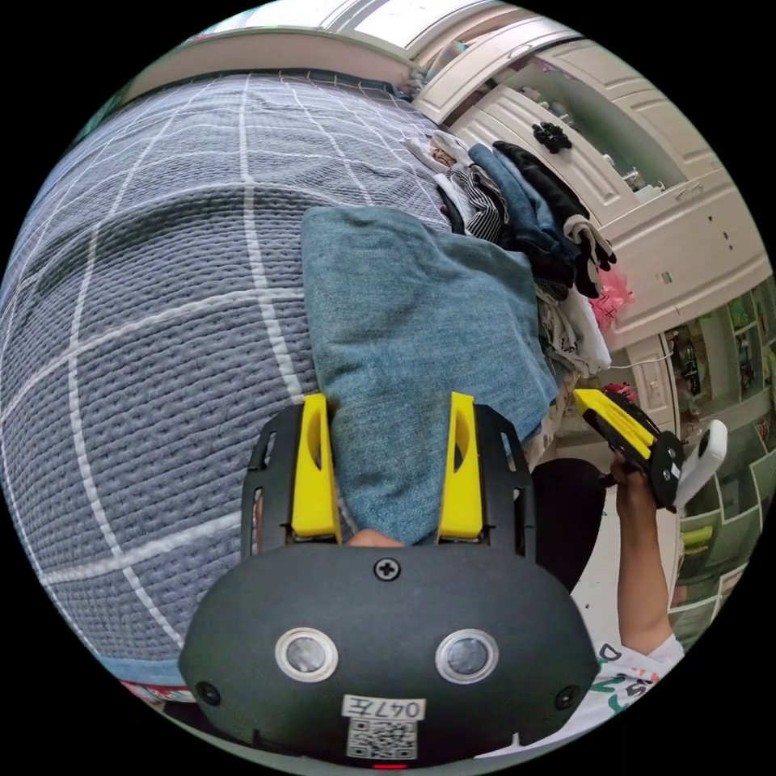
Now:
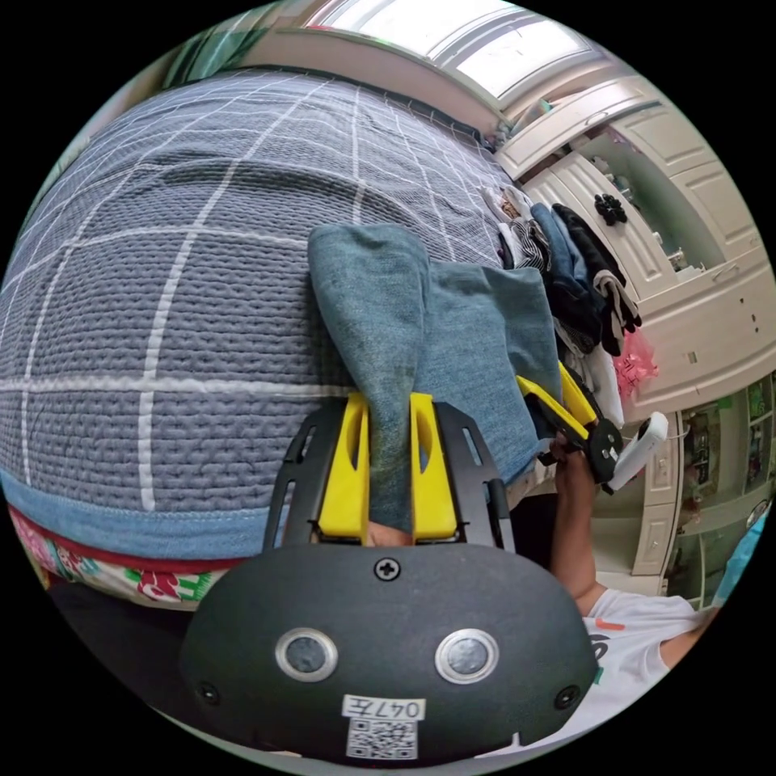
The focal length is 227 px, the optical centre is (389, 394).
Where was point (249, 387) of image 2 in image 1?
[203, 531]
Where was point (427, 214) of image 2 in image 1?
[345, 190]
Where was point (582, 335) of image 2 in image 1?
[554, 284]
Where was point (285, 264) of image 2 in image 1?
[174, 352]
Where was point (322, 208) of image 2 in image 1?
[203, 240]
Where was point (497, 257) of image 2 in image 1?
[441, 216]
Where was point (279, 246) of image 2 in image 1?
[160, 328]
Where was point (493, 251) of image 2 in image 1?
[436, 211]
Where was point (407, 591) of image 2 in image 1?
on the gripper
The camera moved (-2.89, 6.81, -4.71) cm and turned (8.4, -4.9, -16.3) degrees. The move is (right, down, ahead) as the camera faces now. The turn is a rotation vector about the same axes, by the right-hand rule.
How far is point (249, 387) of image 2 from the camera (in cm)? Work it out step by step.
Same point in image 1: (203, 531)
Lens distortion: too large to triangulate
Depth by eye ≈ 14.2 cm
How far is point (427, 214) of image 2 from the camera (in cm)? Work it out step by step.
Same point in image 1: (345, 190)
Lens distortion: too large to triangulate
Depth by eye ≈ 32.5 cm
